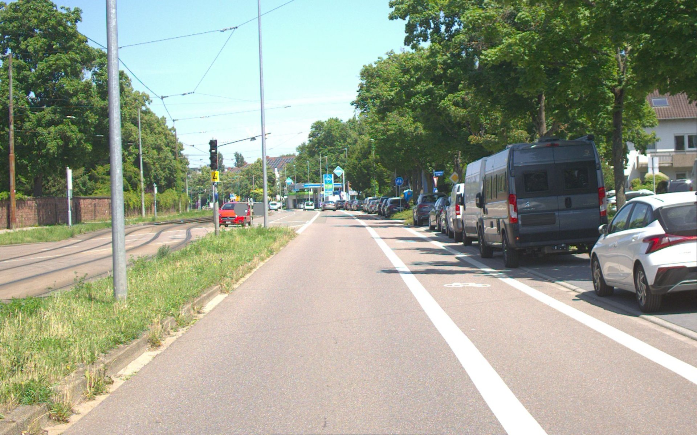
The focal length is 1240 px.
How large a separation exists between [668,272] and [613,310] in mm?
1830

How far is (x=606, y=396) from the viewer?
9708 millimetres

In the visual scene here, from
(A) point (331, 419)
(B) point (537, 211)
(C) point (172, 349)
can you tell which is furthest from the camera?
(B) point (537, 211)

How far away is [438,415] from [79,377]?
9.41 feet

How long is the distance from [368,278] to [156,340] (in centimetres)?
1086

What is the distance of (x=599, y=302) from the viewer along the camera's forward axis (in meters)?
18.1

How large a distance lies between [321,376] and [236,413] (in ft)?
6.27

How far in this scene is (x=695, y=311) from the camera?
51.9 feet

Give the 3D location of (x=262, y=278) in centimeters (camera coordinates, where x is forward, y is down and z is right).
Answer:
(2349, 123, -159)

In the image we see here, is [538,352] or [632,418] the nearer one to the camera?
[632,418]

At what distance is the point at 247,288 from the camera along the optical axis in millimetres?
20793

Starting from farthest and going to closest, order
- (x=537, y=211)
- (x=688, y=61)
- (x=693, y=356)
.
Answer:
(x=537, y=211) > (x=688, y=61) > (x=693, y=356)

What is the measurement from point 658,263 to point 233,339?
5.40 meters

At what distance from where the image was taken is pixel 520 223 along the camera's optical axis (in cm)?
2539

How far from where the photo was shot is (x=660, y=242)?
608 inches

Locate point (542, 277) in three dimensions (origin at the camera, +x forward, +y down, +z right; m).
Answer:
(23.85, 1.23, 3.77)

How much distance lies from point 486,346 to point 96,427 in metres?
5.36

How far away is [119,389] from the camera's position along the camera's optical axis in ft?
33.3

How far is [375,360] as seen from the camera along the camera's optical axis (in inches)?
466

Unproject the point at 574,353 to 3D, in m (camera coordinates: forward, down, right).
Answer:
(12.20, 1.37, 2.24)

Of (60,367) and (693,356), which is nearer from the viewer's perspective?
(60,367)

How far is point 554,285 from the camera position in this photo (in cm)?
2160

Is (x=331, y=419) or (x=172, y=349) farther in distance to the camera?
(x=172, y=349)
